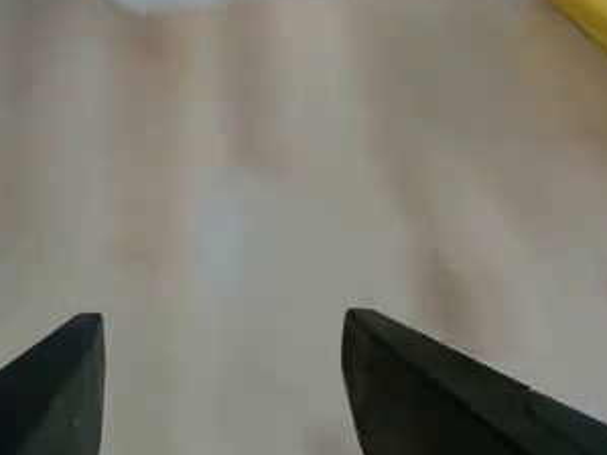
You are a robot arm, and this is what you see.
pixel 599,238 camera distance: 11.5 inches
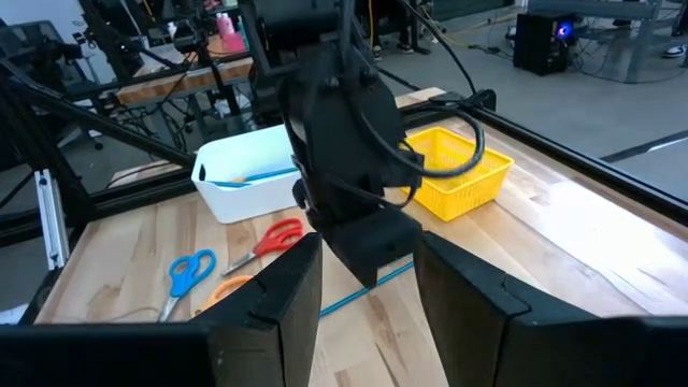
pixel 32,333 camera distance: 1.4 inches
